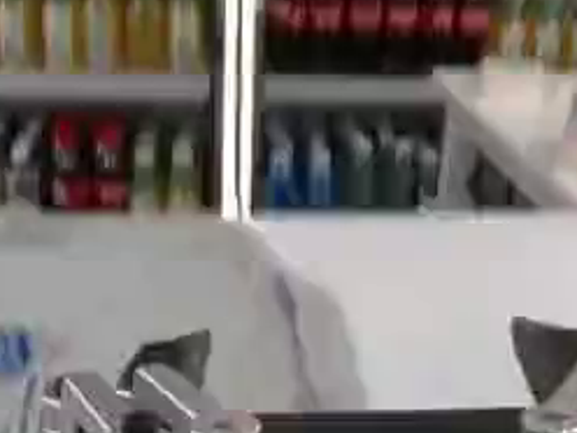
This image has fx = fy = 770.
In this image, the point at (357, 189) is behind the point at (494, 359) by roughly 26.5 inches.
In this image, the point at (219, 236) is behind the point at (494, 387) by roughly 5.0 inches.
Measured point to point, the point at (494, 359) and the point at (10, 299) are 10.9 inches apart.
